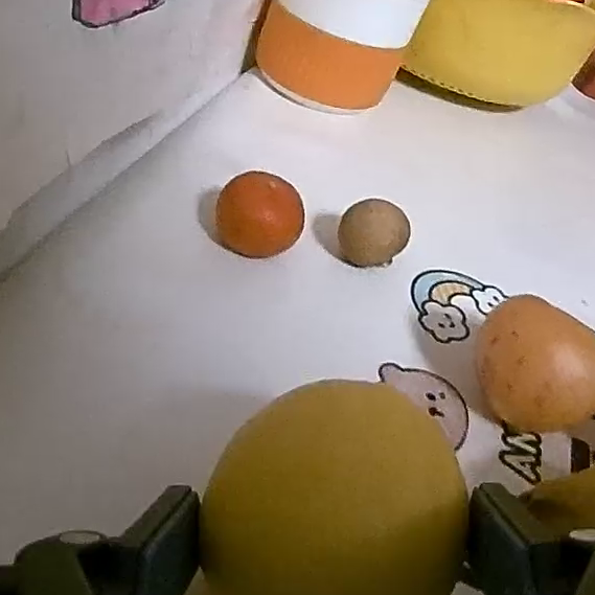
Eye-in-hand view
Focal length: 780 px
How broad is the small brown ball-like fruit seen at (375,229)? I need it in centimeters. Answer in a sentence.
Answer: The small brown ball-like fruit seen at (375,229) has a width of 2.7 centimeters.
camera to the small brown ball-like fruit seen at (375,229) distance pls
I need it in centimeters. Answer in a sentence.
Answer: Measured from the camera, the small brown ball-like fruit seen at (375,229) is 28.6 centimeters away.
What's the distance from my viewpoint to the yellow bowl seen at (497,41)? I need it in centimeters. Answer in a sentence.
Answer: The distance between the lens and the yellow bowl seen at (497,41) is 43.7 centimeters.
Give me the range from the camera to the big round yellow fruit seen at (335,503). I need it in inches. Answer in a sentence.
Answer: The big round yellow fruit seen at (335,503) lies at roughly 5.1 inches from the camera.
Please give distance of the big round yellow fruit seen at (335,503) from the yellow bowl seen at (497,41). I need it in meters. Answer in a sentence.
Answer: The Euclidean distance from the big round yellow fruit seen at (335,503) to the yellow bowl seen at (497,41) measures 0.377 meters.
